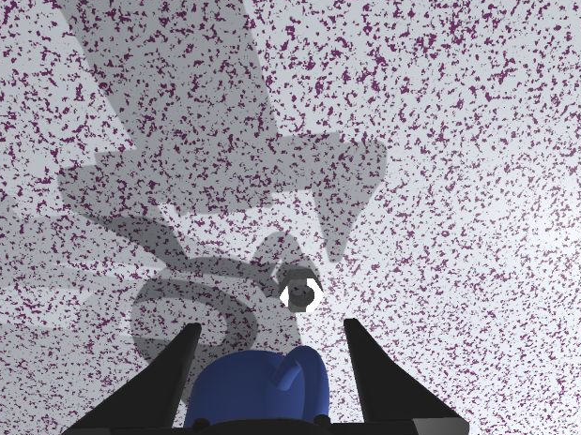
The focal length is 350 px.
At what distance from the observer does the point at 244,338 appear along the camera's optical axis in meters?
0.192

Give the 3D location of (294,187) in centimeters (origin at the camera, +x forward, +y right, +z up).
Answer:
(16.2, 0.2, 1.4)

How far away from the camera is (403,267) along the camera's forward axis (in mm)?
182

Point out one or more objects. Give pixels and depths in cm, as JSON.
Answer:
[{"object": "nut", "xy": [300, 300], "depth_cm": 18.0}]

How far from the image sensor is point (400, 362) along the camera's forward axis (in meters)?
0.206

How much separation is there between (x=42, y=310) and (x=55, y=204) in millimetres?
60

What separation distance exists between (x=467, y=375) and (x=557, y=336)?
56 mm

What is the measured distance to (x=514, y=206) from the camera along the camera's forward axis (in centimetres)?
17.3

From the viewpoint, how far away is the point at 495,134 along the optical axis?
0.159m

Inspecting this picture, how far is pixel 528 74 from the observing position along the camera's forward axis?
0.494 feet

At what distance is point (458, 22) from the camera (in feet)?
0.464

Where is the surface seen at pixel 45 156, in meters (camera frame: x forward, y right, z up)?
(0.150, -0.105, 0.026)

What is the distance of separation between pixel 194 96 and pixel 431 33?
101 millimetres

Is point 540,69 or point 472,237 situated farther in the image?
point 472,237

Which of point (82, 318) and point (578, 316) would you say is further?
point (578, 316)

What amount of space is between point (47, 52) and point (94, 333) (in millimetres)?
135

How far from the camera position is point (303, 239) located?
17.2cm

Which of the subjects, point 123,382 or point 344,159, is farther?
point 123,382
